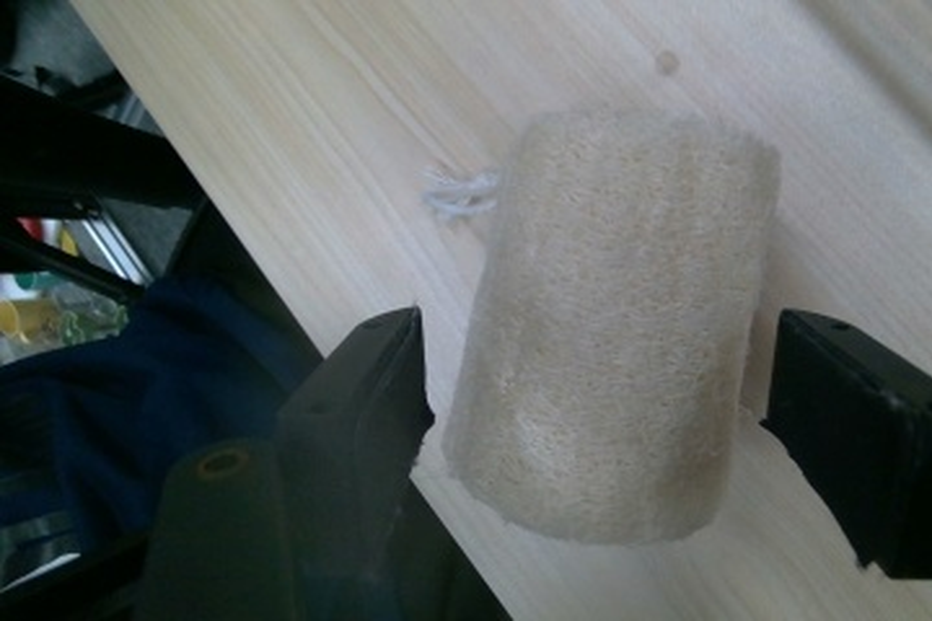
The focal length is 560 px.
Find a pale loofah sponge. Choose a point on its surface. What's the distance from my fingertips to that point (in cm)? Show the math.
Where the fingertips would meet: pixel (592, 342), depth ≈ 11.2 cm
Pale loofah sponge: pixel (588, 433), depth ≈ 10.4 cm
Ahead = object depth − fingertip depth = 10.4 − 11.2 = -0.8 cm
Right of the fingertips ≈ -0.1 cm
Down from the fingertips ≈ 1.6 cm
Distance = √(ahead² + right² + down²) = √((-0.8)² + (-0.1)² + 1.6²) = 1.8 cm
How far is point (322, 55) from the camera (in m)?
0.191
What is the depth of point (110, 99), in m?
1.176
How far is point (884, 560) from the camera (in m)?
0.072
